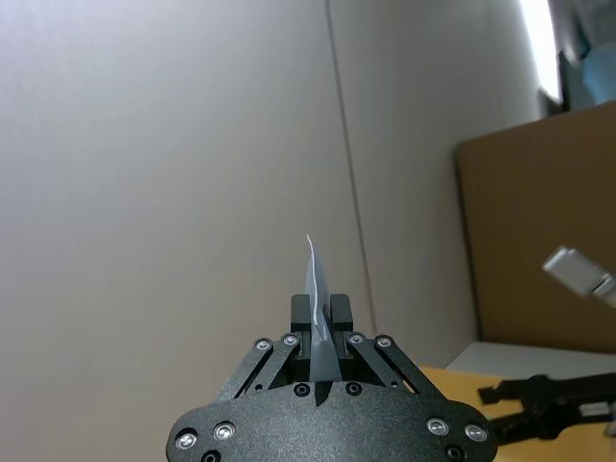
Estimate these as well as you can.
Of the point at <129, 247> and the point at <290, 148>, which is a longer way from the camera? point at <290, 148>
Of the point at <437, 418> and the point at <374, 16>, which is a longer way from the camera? point at <374, 16>
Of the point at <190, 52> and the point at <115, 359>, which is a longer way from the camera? point at <190, 52>
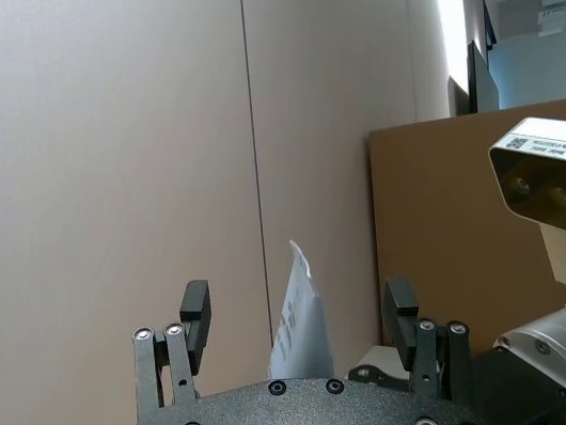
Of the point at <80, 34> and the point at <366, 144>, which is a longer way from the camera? point at <366, 144>
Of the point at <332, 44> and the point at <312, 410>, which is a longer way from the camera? point at <332, 44>
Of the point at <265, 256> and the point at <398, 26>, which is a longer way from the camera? point at <398, 26>
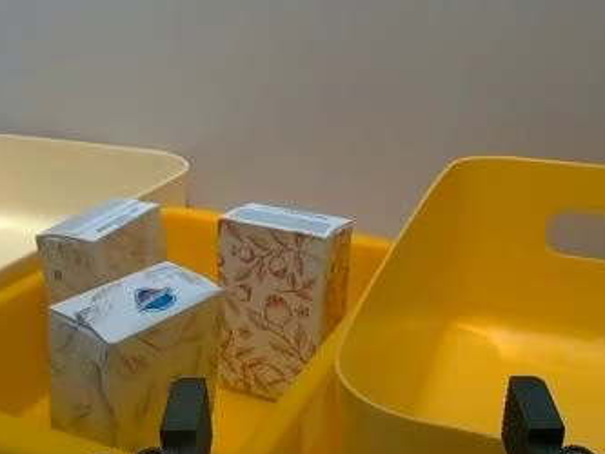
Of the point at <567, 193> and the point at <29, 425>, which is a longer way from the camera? point at <567, 193>
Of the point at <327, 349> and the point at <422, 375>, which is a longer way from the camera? point at <422, 375>
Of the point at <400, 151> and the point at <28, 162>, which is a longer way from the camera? point at <28, 162>
